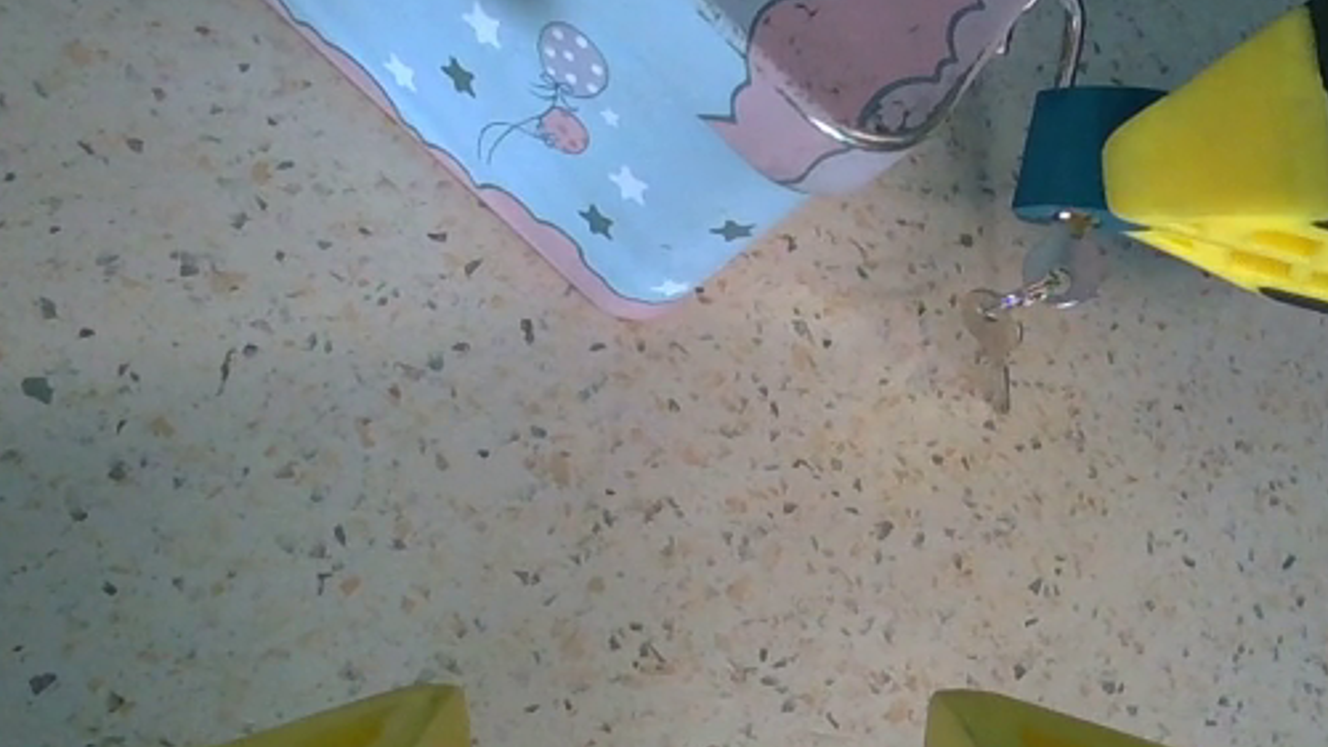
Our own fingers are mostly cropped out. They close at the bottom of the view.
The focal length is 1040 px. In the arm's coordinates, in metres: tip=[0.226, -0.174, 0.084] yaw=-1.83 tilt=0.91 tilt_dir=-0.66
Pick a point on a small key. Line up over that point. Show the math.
Small key: pixel (992, 322)
Spot straight below the gripper: (480, 735)
Error right in the picture ≈ 0.106 m
Error up in the picture ≈ 0.085 m
Picture right, in the arm's axes = (cos(yaw), sin(yaw)) = (cos(-1.83), sin(-1.83)) = (-0.256, -0.967)
Picture up, in the arm's axes = (-sin(yaw), cos(yaw)) = (0.967, -0.256)
Move = error right × picture right + error up × picture up = 0.106 × (-0.256, -0.967) + 0.085 × (0.967, -0.256) = (0.055, -0.124) m
New position = tip + move = (0.226, -0.174) + (0.055, -0.124) = (0.281, -0.298) m
Distance to move = √(0.055² + (-0.124)²) = 0.136 m
Lined up before moving (within 0.02 m)? 0.136 ≥ 0.02, so no
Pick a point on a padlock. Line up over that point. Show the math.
Padlock: pixel (1074, 120)
Spot straight below the gripper: (480, 735)
Error right in the picture ≈ 0.090 m
Error up in the picture ≈ 0.106 m
Picture right, in the arm's axes = (cos(yaw), sin(yaw)) = (cos(-1.83), sin(-1.83)) = (-0.256, -0.967)
Picture up, in the arm's axes = (-sin(yaw), cos(yaw)) = (0.967, -0.256)
Move = error right × picture right + error up × picture up = 0.090 × (-0.256, -0.967) + 0.106 × (0.967, -0.256) = (0.079, -0.114) m
New position = tip + move = (0.226, -0.174) + (0.079, -0.114) = (0.305, -0.288) m
Distance to move = √(0.079² + (-0.114)²) = 0.139 m
Lined up before moving (within 0.02 m)? 0.139 ≥ 0.02, so no
